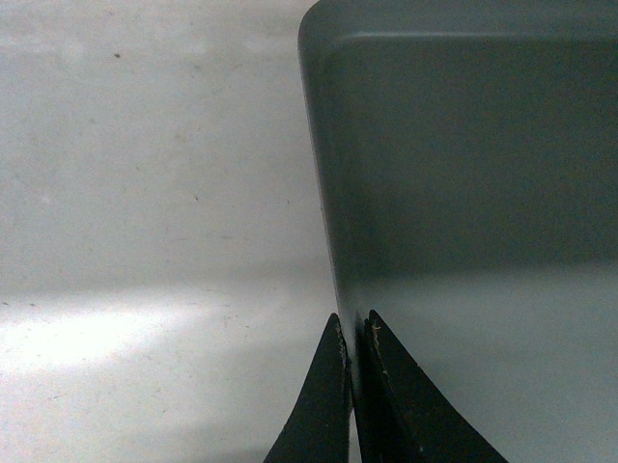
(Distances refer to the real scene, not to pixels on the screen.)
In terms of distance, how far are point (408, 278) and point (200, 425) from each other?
77 millimetres

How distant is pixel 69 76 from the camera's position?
0.599 ft

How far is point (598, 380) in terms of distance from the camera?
0.10m

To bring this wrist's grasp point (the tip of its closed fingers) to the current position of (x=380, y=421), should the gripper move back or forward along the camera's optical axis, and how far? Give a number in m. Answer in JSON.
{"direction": "back", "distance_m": 0.019}

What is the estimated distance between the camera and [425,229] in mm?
121

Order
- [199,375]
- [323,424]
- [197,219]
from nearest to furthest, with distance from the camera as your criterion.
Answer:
[323,424], [199,375], [197,219]

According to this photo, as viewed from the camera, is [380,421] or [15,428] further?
[15,428]

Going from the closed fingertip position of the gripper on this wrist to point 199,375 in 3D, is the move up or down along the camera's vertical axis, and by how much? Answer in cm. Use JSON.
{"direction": "down", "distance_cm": 2.1}

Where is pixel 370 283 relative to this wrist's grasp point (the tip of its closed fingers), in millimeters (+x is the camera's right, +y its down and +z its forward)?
(7, -10, 13)

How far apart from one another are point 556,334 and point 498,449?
36 mm

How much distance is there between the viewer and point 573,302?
0.11m

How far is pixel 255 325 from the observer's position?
13.1cm

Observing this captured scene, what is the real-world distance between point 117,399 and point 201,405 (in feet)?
0.09

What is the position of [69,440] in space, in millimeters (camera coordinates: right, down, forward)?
(-72, 60, 114)

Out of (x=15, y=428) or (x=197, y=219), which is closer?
(x=15, y=428)

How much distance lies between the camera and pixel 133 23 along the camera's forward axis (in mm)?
204

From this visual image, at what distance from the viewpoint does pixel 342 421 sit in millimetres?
66

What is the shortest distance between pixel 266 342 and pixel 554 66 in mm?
173

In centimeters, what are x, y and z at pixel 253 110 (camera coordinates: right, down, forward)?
(-2.7, -5.6, 17.1)

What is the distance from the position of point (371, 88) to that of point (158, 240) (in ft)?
0.33

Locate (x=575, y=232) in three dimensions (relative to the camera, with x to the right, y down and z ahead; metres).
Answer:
(0.085, -0.002, 0.125)

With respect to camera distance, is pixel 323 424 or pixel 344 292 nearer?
pixel 323 424

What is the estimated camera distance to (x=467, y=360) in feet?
0.34

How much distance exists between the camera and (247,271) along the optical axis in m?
0.14

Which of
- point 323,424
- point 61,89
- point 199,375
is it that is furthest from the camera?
point 61,89

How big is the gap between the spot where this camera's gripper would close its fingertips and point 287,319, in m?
0.04

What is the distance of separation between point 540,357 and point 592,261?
0.04 metres
